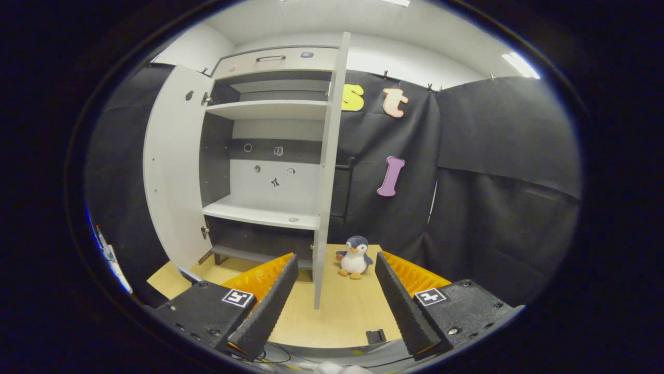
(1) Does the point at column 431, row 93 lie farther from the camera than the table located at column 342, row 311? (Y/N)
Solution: Y
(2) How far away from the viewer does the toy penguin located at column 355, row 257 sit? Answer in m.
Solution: 0.753
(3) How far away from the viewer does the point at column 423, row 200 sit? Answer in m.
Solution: 1.103
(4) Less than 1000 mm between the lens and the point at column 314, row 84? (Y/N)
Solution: Y
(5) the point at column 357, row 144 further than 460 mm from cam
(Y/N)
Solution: Y
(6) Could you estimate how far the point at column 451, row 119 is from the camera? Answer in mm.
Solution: 822
